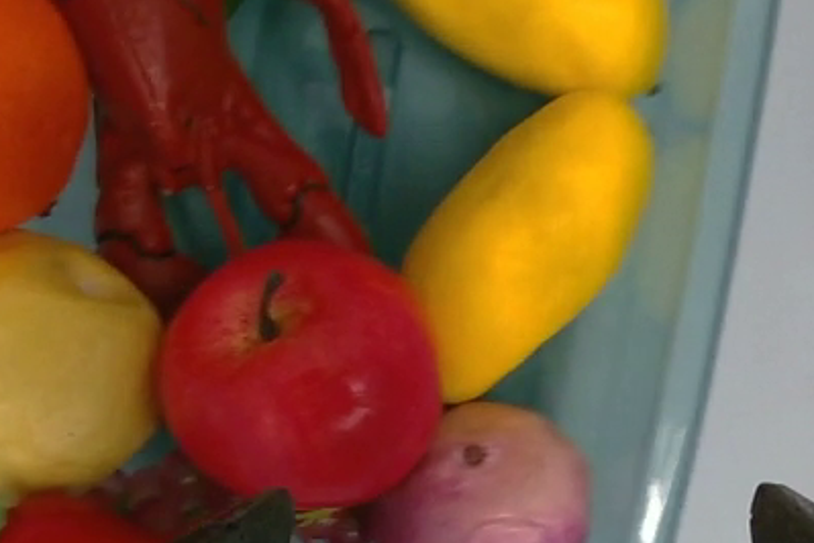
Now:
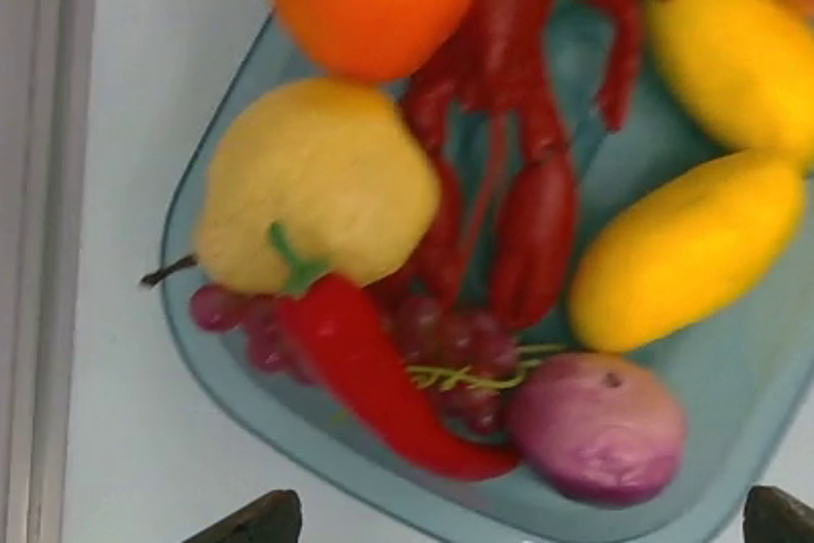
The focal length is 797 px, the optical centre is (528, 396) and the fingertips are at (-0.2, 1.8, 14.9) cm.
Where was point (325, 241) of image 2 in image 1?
[9, 465]
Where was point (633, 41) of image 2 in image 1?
[346, 20]
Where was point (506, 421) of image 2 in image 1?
[371, 533]
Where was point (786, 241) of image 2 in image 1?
[644, 188]
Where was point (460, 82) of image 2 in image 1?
[147, 162]
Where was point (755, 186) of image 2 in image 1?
[566, 147]
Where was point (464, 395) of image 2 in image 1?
[303, 529]
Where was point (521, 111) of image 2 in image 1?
[240, 166]
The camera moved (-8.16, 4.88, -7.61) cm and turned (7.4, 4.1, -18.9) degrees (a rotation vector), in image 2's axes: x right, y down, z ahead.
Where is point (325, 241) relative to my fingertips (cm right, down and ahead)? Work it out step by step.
Match in image 1: (9, 465)
Lens distortion: small
Corrected for the turn = (9, 465) rotated by (-7.4, -4.1, 18.9) degrees = (-90, 381)
Parallax in x = -90 - 325 = -415 px
Pixels from centre = -90 - 528 = -618 px
Depth = (focal length * move right - pixels from centre * move ahead) / parallax = (797 * (-8.16) - (-618) * (-7.61)) / (-415) = (-6503.52 - 4702.98) / (-415) = -11206.5 / (-415) = 27.0 cm
Right of the camera = (x - centre x) * depth / focal length = (325 - 528) * 27.0 / 797 = -6.9 cm
Down from the camera = (y - centre y) * depth / focal length = (241 - 396) * 27.0 / 797 = -5.3 cm
Offset = (right, down, depth) - fingertips = (-6.9, -5.3, 27.0) - (-0.2, 1.8, 14.9) = (-6.7, -7.1, 12.1) cm
If I closed now, would that point be between the fingertips? no
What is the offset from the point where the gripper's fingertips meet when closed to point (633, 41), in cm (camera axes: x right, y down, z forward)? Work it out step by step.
Match in image 1: (346, 20)
Lens distortion: small
Corrected for the turn = (346, 20) rotated by (-7.4, -4.1, 18.9) degrees = (408, 88)
Parallax in x = 408 - 633 = -225 px
Pixels from centre = 408 - 528 = -120 px
Depth = (focal length * move right - pixels from centre * move ahead) / parallax = (797 * (-8.16) - (-120) * (-7.61)) / (-225) = (-6503.52 - 913.2) / (-225) = -7416.72 / (-225) = 33.0 cm
Right of the camera = (x - centre x) * depth / focal length = (633 - 528) * 33.0 / 797 = 4.3 cm
Down from the camera = (y - centre y) * depth / focal length = (41 - 396) * 33.0 / 797 = -14.7 cm
Offset = (right, down, depth) - fingertips = (4.3, -14.7, 33.0) - (-0.2, 1.8, 14.9) = (4.5, -16.5, 18.1) cm
If I closed now, would that point be between the fingertips? no
